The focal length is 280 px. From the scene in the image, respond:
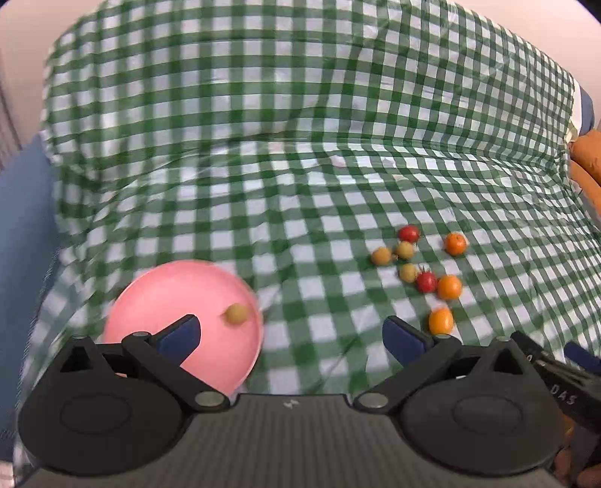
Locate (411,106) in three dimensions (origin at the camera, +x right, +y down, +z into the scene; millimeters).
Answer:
(286, -350, 570)

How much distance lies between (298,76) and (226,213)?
313 millimetres

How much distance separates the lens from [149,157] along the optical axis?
49.5 cm

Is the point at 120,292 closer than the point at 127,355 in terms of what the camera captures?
No

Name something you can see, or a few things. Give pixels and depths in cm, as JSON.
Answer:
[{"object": "cloth", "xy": [301, 188], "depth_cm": 50.2}, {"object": "pink plate", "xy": [180, 289], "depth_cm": 35.3}]

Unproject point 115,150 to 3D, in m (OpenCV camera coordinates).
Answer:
(-0.357, -0.202, 0.453)

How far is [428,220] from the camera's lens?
1.571 ft

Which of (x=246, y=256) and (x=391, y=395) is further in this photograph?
(x=246, y=256)

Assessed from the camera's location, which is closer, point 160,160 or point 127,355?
point 127,355

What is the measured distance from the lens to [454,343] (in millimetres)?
84

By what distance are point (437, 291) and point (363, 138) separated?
0.41 m

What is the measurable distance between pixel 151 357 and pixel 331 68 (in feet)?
1.95

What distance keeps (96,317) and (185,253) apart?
167 millimetres

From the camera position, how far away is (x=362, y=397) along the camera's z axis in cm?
6.1

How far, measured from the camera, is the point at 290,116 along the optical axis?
0.54 metres

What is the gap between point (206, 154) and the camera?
1.726 ft

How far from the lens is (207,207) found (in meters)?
0.47

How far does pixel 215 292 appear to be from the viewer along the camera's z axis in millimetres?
353
